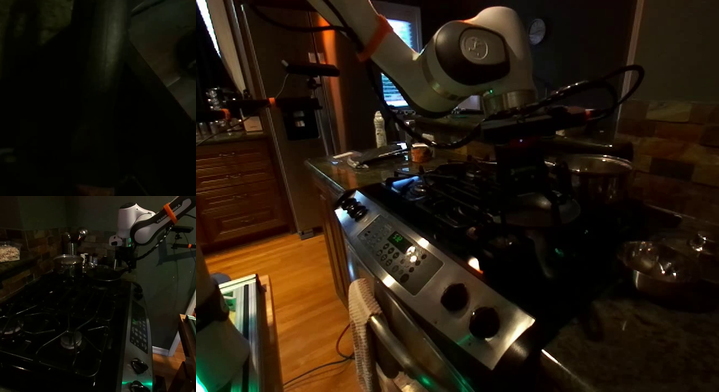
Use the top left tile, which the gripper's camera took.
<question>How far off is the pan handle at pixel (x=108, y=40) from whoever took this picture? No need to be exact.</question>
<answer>16 cm.</answer>
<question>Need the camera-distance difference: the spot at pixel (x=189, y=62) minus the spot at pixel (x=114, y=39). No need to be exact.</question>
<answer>11 cm.</answer>
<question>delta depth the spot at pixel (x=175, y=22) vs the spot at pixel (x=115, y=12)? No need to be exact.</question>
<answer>13 cm.</answer>
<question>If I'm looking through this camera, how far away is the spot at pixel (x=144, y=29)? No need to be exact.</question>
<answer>28 cm.</answer>
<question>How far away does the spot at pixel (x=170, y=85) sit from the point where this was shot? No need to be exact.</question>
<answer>28 cm.</answer>
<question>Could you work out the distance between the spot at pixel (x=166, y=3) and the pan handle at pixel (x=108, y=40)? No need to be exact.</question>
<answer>15 cm.</answer>
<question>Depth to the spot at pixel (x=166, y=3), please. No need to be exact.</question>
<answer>29 cm.</answer>
